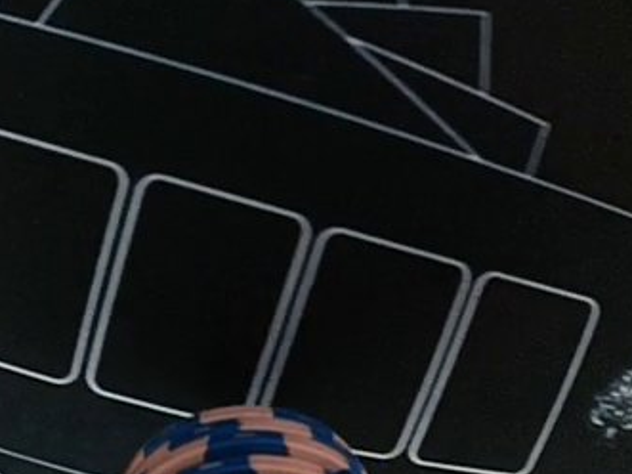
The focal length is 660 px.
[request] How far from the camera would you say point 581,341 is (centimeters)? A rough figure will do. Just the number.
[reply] 14
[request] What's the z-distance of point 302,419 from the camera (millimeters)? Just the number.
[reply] 98
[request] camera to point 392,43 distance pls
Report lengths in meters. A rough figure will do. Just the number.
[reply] 0.12
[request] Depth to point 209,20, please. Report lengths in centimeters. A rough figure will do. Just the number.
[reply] 11
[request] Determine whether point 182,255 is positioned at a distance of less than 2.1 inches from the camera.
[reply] no
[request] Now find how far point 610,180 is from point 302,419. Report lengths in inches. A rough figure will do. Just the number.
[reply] 3
